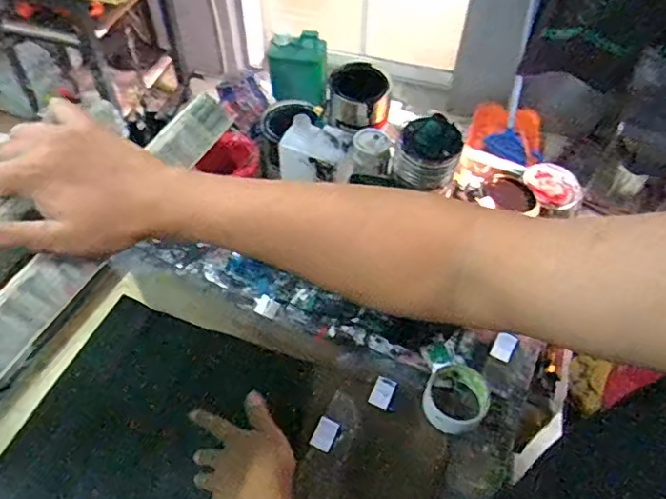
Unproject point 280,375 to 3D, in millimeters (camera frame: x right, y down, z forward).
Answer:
(-76, 184, 807)

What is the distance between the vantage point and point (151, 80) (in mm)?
2245

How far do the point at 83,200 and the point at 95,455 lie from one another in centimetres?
50.6

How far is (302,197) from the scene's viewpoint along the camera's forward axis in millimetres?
414

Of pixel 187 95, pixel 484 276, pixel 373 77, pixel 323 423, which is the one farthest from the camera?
pixel 187 95

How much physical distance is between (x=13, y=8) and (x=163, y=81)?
0.66 m

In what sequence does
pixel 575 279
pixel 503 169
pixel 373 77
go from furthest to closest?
pixel 503 169, pixel 373 77, pixel 575 279

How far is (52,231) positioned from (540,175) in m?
0.90

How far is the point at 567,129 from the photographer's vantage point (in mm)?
2188

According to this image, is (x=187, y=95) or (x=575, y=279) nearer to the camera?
(x=575, y=279)

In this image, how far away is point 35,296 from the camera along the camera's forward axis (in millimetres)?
380

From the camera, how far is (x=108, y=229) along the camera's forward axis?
0.39 meters

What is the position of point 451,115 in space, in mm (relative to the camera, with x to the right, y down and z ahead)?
(541, -613, 2529)

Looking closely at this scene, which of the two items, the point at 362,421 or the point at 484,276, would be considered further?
the point at 362,421

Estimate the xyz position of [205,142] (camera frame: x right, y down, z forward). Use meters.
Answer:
(-0.114, -0.096, 0.495)

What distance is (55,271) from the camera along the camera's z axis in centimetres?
39.0

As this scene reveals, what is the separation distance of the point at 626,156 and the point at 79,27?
79.21 inches

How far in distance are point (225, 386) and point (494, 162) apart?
2.163ft

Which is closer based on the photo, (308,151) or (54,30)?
(308,151)

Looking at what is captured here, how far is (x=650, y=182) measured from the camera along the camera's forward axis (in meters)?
2.14

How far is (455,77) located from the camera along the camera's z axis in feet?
8.43

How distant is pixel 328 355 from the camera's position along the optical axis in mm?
845

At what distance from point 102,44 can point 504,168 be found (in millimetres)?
1553
